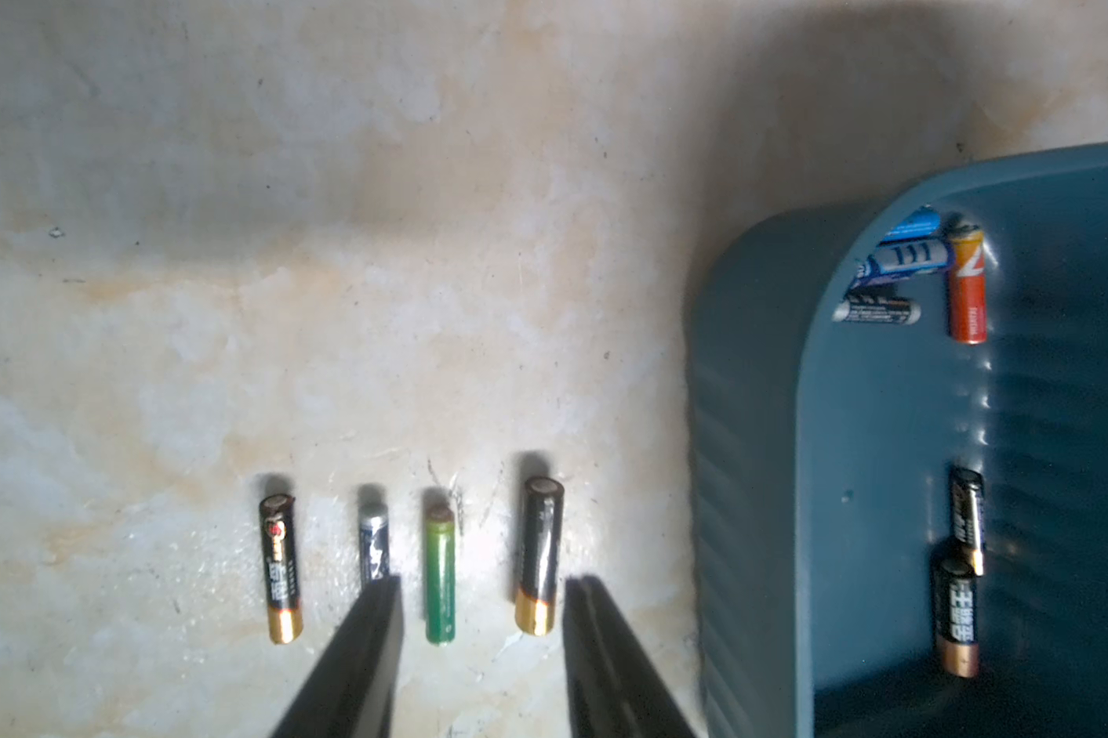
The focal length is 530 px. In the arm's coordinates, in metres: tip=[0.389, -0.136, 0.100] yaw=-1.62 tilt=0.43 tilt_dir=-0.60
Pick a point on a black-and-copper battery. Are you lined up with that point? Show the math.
Black-and-copper battery: at (951, 578)
Going straight down, the gripper lands at: (437, 438)
Error right in the image ≈ 0.215 m
Error up in the image ≈ -0.074 m
Image right, in the arm's axes = (cos(yaw), sin(yaw)) = (cos(-1.62), sin(-1.62)) = (-0.049, -0.999)
Image up, in the arm's axes = (-sin(yaw), cos(yaw)) = (0.999, -0.049)
Move = error right * image right + error up * image up = 0.215 * (-0.049, -0.999) + (-0.074) * (0.999, -0.049) = (-0.084, -0.211) m
Target = tip + move = (0.389, -0.136) + (-0.084, -0.211) = (0.305, -0.347) m
Distance to move = sqrt((-0.084)^2 + (-0.211)^2) = 0.227 m
Lined up (within 0.02 m)? 0.227 >= 0.02, so no
